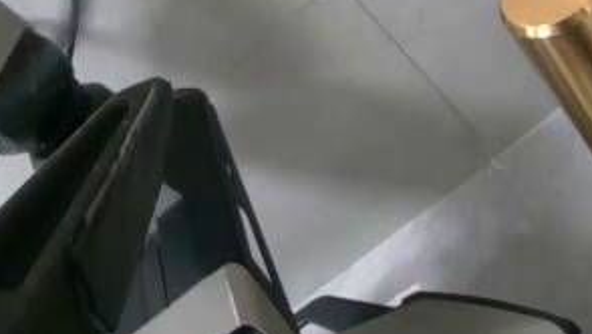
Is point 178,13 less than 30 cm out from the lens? No
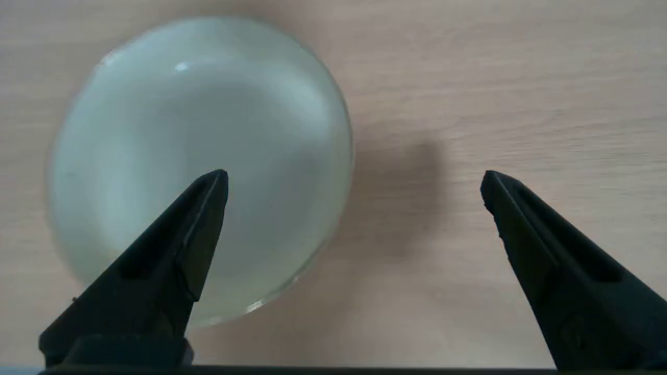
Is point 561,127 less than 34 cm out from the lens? Yes
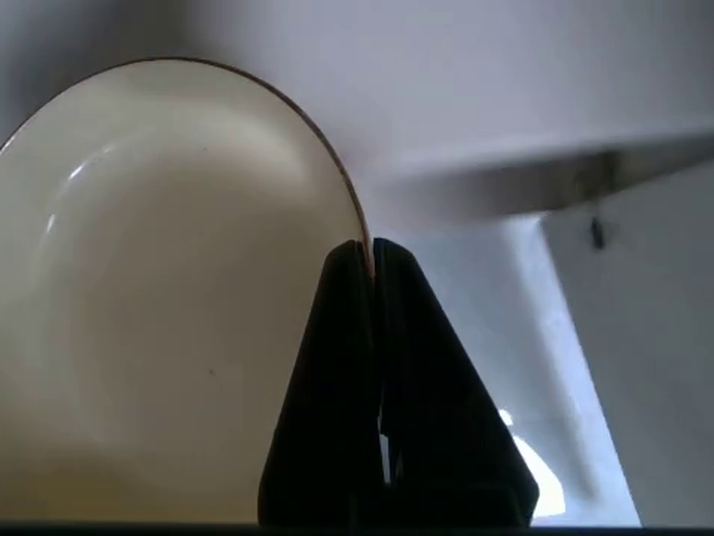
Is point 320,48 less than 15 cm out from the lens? No
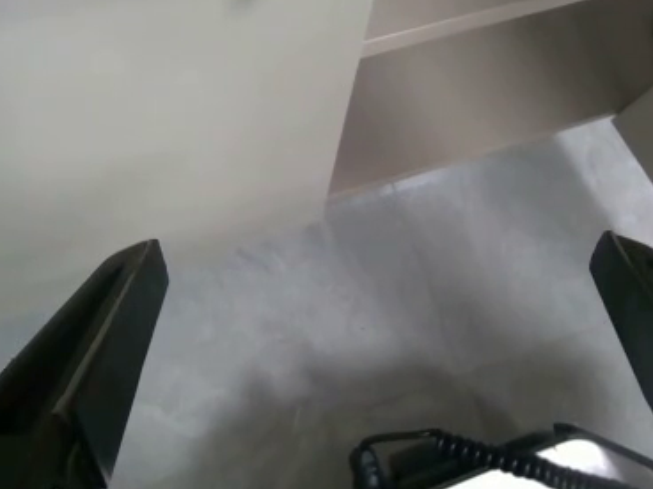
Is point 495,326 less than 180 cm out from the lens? Yes
